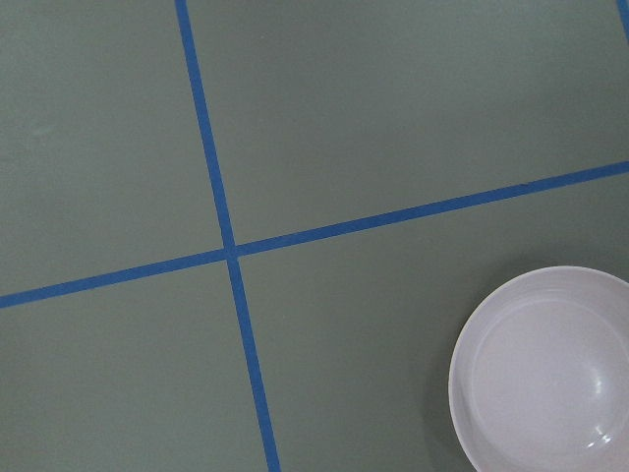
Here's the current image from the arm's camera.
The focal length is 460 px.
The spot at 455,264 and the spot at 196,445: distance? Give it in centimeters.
About 27.7 cm

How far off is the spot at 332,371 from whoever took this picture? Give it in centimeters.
About 39.9 cm

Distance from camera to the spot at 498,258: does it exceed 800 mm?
No

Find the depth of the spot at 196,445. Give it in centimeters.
About 39.3 cm

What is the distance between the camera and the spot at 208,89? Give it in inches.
About 16.5 in

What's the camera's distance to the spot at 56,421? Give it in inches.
About 15.5 in

